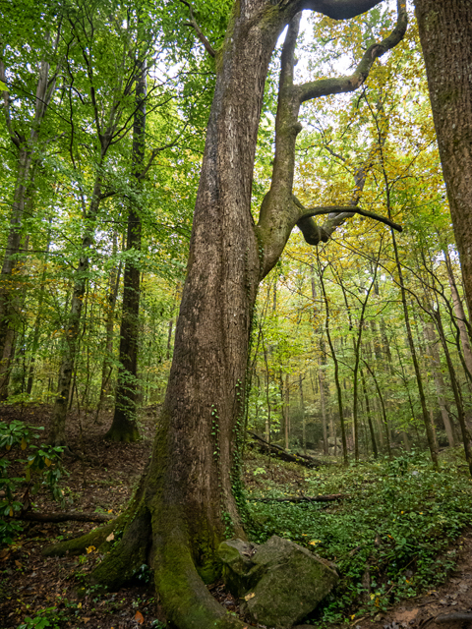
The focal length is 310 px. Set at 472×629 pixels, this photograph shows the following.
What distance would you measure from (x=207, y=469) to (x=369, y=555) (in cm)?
174

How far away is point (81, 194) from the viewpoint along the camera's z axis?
21.7 feet

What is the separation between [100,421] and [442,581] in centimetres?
1083

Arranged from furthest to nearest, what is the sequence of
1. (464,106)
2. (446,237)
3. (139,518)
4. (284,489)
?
(446,237) > (284,489) > (139,518) > (464,106)

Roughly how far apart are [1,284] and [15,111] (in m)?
4.50

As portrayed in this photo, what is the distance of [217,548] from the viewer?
291 centimetres

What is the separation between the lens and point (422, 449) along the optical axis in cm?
1507

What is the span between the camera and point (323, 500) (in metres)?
5.26

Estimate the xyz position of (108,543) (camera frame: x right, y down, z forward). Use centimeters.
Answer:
(-136, 245, 331)

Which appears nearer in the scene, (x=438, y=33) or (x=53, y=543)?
(x=438, y=33)

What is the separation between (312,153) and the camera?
11141 millimetres

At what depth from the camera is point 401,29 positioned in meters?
6.06

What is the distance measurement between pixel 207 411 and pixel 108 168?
5605mm

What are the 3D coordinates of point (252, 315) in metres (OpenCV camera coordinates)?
(0.21, 0.02, 4.00)

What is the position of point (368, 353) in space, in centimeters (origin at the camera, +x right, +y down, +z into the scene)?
(586, 172, 1375)

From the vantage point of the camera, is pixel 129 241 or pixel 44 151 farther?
pixel 129 241

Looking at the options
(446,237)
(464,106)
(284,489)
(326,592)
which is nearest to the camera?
(464,106)

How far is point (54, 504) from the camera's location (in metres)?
4.90

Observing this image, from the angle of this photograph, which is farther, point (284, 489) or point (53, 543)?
point (284, 489)

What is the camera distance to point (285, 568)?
2529 millimetres

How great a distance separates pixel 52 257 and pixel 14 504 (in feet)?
14.1

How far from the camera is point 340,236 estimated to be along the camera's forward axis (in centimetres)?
1059

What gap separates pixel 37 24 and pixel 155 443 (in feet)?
28.0
